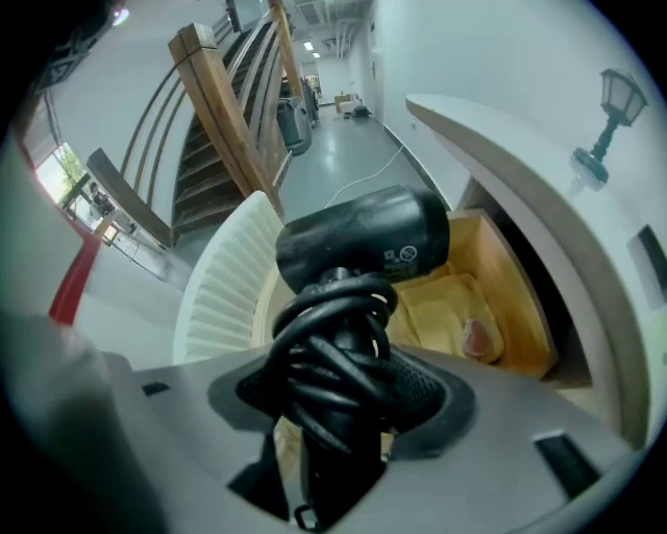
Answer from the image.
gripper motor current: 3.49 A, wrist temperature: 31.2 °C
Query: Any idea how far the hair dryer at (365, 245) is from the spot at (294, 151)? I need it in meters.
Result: around 2.035 m
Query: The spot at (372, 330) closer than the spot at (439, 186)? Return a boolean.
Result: true
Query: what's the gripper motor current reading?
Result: 3.49 A
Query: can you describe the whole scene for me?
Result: a black device with a coiled black cord is in the foreground, next to an open wooden drawer holding yellow cloth and a small pinkish item. a white ribbed surface sits to the left and a pale counter with a lamp-like object is on the right. behind them there's a staircase with wooden posts and a long hallway with a grey floor.
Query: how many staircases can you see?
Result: just one
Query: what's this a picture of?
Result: a fisheye view of a black hair dryer-like object with its cord wrapped around the handle, held above an open wooden drawer with a yellow cloth in it.
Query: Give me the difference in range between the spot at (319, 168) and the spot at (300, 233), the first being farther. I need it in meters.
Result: around 1.312 m
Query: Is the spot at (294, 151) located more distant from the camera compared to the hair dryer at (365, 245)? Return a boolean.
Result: true
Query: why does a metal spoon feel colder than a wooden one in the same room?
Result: metal conducts heat away from your hand faster than wood does.
